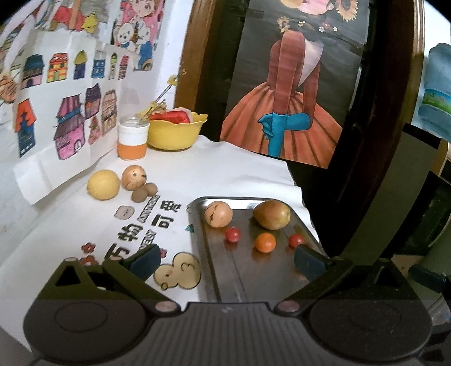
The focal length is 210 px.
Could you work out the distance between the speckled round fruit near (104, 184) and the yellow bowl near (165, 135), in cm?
26.8
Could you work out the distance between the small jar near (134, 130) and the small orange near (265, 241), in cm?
39.5
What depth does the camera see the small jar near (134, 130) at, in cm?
45.8
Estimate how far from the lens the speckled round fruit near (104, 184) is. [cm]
32.2
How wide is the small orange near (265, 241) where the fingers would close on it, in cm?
3.3
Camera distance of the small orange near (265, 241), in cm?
31.1
